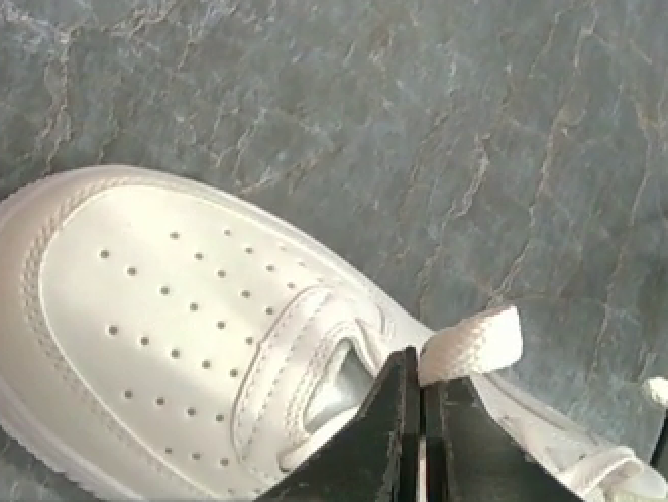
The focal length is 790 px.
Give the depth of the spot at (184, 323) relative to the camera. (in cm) The spot at (184, 323) sits about 20 cm away.
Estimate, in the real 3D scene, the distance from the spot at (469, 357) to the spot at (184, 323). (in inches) I'd say 4 in.
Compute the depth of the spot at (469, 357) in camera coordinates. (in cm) Its depth is about 12 cm.
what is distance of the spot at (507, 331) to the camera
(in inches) Estimated at 5 in.
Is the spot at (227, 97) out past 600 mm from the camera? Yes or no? no
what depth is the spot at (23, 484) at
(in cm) It's about 23 cm away.
